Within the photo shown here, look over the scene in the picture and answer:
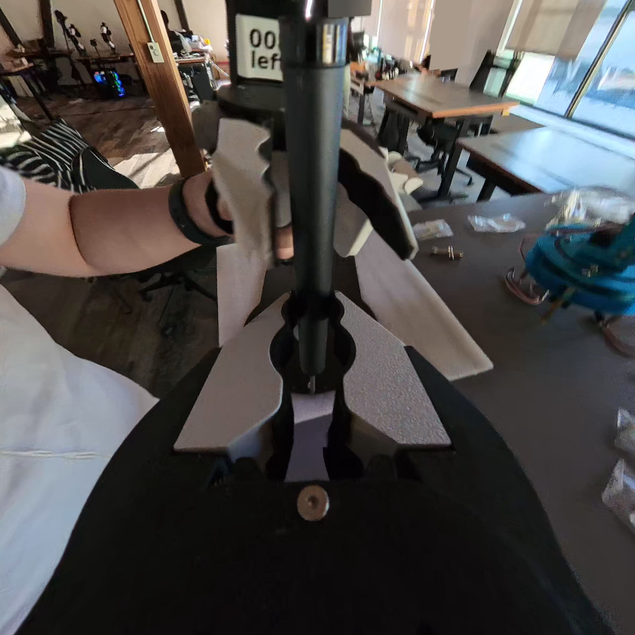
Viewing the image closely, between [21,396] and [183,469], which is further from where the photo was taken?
[21,396]

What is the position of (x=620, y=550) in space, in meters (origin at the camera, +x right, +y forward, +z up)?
(0.212, 0.186, -0.162)

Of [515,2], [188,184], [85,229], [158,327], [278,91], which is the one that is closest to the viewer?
[278,91]

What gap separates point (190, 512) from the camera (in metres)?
0.049

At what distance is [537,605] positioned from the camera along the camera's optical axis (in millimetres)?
39

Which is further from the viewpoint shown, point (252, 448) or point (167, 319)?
point (167, 319)

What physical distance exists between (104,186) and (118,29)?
6615 millimetres

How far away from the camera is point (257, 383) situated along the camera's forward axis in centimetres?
8.0

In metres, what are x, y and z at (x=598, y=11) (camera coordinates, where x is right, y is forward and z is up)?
(2.705, 2.562, 2.940)

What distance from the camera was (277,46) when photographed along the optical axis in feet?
0.526

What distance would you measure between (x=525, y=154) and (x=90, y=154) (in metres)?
2.424

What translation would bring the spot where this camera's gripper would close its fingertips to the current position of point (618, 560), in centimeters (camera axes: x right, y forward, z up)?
(20.8, 2.9, -18.0)

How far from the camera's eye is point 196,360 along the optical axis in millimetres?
1527

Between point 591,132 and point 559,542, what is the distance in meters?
4.384

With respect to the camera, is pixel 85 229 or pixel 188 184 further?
pixel 85 229

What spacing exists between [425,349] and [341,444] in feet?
0.456

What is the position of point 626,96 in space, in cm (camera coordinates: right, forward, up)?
(306.8, 264.2, 218.9)

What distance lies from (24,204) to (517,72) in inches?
214.67

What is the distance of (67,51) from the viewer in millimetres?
4968

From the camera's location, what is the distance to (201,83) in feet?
6.857

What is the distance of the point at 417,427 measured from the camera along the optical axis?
0.068m

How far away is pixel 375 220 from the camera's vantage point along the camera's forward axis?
130mm

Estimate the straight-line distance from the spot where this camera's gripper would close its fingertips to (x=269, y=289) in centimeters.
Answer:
22.1

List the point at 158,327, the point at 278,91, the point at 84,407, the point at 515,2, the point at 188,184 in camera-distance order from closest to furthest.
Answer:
the point at 278,91 → the point at 84,407 → the point at 188,184 → the point at 158,327 → the point at 515,2

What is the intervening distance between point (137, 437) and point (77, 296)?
2495 mm

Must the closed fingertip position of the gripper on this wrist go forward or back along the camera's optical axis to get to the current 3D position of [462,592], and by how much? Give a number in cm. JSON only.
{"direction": "back", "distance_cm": 11.3}

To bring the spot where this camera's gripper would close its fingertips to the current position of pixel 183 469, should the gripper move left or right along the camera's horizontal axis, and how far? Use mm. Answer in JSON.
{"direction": "left", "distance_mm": 28}
